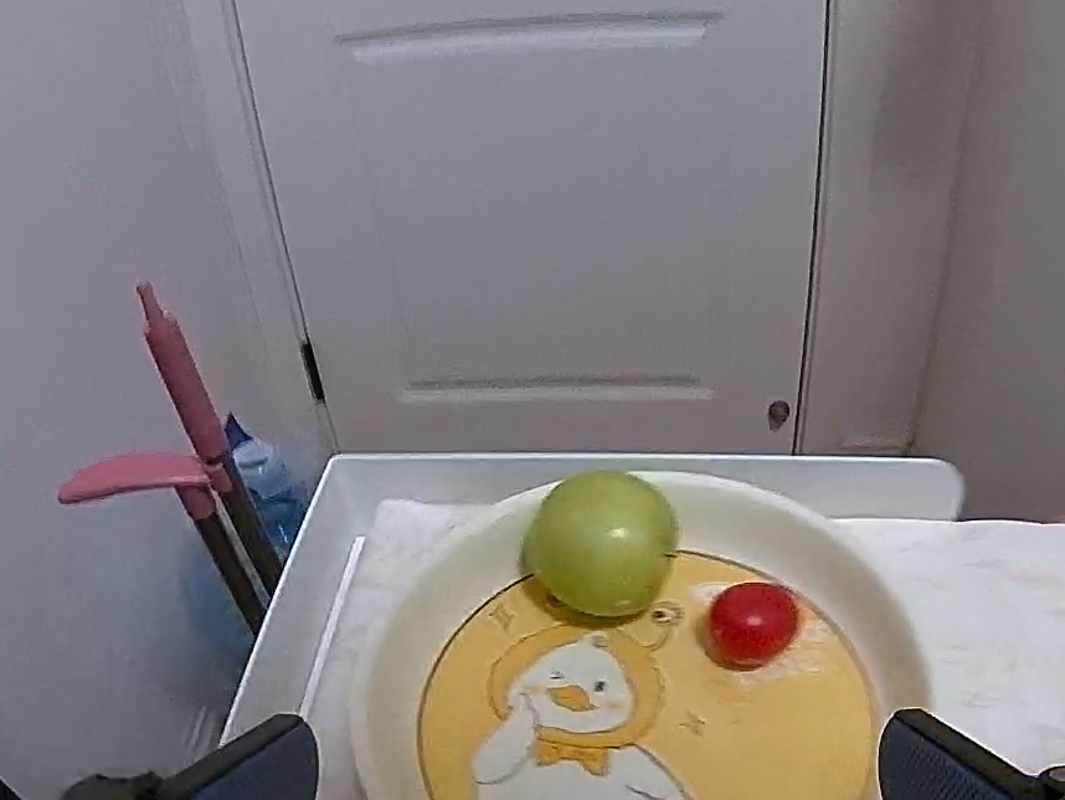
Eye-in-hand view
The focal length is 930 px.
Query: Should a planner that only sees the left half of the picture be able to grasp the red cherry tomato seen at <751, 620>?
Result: no
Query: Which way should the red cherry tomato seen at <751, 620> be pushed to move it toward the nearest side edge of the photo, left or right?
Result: right
